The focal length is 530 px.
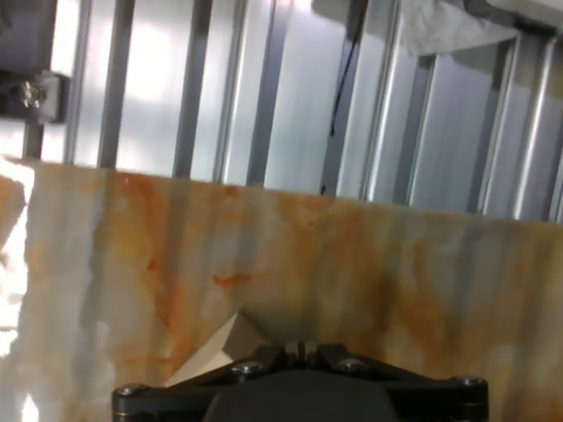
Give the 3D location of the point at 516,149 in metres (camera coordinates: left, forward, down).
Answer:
(-0.125, 0.277, -0.033)

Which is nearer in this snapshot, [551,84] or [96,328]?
[551,84]

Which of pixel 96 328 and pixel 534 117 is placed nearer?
pixel 534 117

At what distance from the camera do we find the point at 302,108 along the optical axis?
281mm

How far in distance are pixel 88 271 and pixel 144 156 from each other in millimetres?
70

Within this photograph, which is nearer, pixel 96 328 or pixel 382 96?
pixel 382 96

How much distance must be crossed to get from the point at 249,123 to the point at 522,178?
14.9 centimetres

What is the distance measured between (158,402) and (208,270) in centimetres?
18.1

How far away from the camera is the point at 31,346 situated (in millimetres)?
302

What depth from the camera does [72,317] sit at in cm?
29.9

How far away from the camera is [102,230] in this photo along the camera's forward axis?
0.959 ft

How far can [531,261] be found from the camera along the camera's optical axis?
28.1cm

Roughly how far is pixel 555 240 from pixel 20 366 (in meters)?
0.301

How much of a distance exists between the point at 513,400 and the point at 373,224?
12.6 centimetres

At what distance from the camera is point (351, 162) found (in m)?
0.283

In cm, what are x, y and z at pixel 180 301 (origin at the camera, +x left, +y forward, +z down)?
(5.5, 29.4, 5.0)

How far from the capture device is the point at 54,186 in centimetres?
29.1

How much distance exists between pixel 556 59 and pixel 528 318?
5.47 inches

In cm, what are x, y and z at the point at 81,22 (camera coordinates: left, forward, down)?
(10.4, 28.2, -9.8)

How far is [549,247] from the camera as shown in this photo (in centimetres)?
28.0

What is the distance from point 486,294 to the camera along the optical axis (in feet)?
0.934
